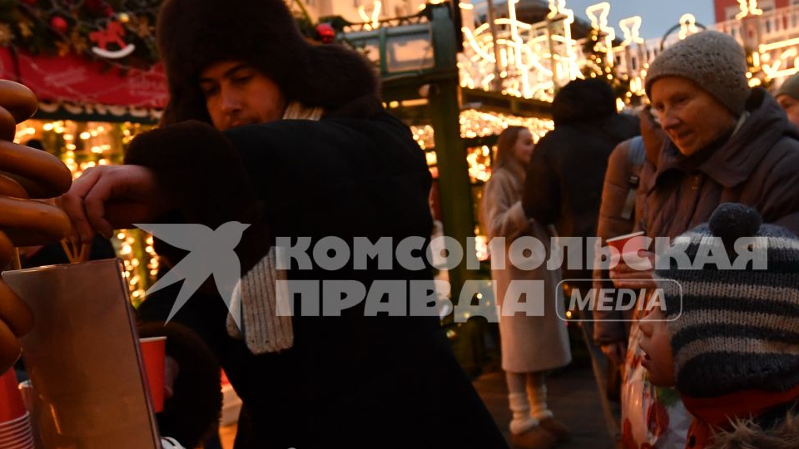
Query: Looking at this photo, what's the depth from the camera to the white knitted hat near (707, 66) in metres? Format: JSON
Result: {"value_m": 1.83}
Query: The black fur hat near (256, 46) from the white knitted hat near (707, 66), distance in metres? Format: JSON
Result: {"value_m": 0.98}
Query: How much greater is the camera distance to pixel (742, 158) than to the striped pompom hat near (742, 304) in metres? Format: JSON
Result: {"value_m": 0.60}
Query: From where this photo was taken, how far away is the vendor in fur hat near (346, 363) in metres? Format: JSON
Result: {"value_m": 1.41}
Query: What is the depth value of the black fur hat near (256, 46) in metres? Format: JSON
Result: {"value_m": 1.42}
